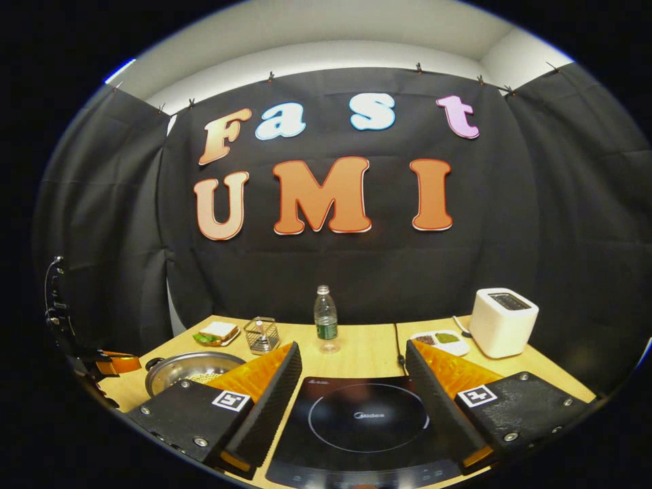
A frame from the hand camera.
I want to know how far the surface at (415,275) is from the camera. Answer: Approximately 81.0 cm.
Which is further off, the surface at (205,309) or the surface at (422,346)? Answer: Probably the surface at (205,309).
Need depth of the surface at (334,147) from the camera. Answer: Depth: 83.2 cm.
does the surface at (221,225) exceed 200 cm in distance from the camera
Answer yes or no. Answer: No.
